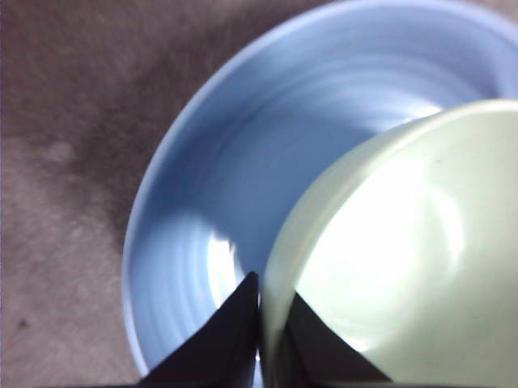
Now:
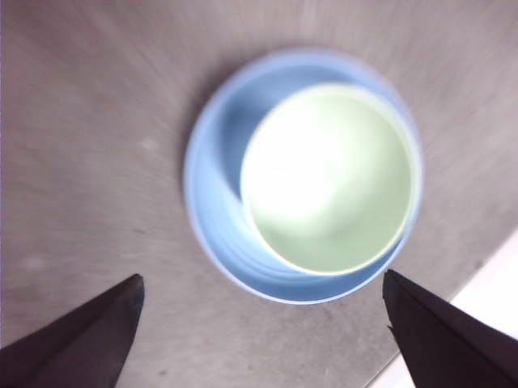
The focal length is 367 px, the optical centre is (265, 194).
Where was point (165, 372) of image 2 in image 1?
out of view
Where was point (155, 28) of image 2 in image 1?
out of view
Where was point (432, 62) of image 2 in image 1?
out of view
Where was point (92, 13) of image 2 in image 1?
out of view
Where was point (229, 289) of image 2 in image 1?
out of view
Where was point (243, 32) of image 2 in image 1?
out of view
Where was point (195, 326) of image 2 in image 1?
out of view
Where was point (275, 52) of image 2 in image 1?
out of view
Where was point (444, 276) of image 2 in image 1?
out of view
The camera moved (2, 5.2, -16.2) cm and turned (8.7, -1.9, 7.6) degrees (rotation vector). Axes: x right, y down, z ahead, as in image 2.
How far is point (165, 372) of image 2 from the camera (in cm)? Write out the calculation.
Match in image 1: out of view, so can't triangulate
Depth ≈ 31.4 cm
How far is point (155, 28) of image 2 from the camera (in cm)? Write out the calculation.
Match in image 1: out of view, so can't triangulate
Depth ≈ 28.5 cm
